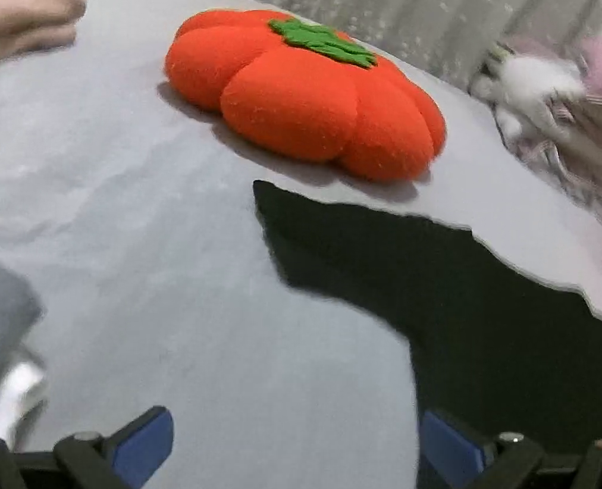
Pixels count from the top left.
* **Distance (the large orange pumpkin cushion at <307, 91>, the grey bed at <182, 305>):** 26.6 centimeters.
* **the spot at pixel <156, 438>–the spot at pixel <420, 109> distance:** 51.9 centimeters.
* **sensor-to-large orange pumpkin cushion at <307, 91> distance:** 43.3 centimeters.
* **depth to the grey bed at <182, 305>:** 26.9 centimeters.
* **camera-to-spot at pixel <31, 380> distance:** 16.4 centimeters.
